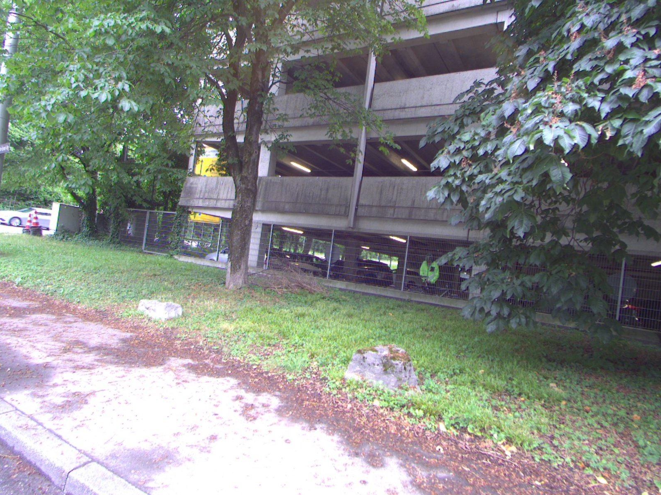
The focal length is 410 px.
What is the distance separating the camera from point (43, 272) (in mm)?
9245

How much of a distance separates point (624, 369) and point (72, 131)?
9006 mm

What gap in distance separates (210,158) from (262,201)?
17552 mm

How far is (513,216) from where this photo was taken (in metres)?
3.55

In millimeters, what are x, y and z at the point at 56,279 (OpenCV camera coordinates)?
(-5907, 668, 8657)

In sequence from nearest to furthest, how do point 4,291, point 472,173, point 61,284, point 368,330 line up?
point 472,173 < point 368,330 < point 4,291 < point 61,284

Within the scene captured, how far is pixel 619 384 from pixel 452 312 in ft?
15.6

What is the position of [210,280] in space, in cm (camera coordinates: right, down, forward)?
(-307, 82, 1034)

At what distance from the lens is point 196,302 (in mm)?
7534

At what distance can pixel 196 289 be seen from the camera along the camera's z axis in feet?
29.5

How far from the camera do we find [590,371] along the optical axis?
17.4 feet

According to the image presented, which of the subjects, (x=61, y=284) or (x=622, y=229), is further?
(x=61, y=284)

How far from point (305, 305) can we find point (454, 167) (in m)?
4.46

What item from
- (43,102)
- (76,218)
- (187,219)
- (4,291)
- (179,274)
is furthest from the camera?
(76,218)

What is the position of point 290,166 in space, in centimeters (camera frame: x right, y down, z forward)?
(-191, -370, 1929)

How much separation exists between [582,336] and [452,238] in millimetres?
3843

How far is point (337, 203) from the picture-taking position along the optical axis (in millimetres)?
12944

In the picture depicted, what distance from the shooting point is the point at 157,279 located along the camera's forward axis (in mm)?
9662

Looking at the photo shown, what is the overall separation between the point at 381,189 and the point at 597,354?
7.24 meters

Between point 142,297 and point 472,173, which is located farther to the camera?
point 142,297

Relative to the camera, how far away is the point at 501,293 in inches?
188

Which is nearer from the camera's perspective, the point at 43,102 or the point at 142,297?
the point at 43,102

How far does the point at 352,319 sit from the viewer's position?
23.8 feet
